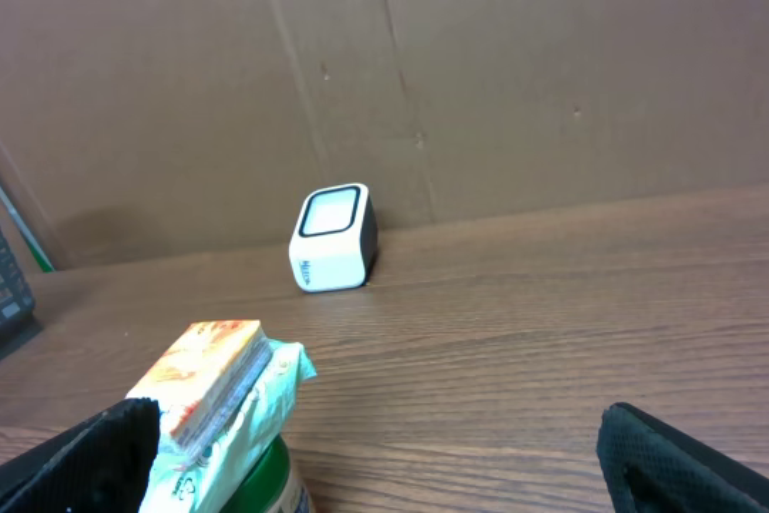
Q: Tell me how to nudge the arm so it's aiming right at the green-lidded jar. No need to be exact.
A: left 6 centimeters, down 13 centimeters
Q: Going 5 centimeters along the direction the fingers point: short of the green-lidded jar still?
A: yes
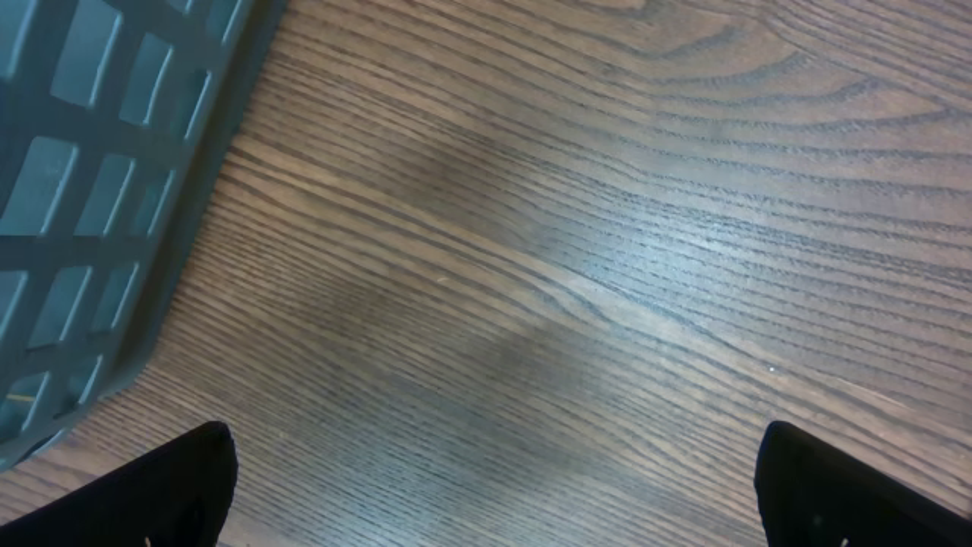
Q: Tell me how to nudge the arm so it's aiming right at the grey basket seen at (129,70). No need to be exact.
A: left 10 centimeters, up 6 centimeters
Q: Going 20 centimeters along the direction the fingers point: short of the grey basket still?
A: no
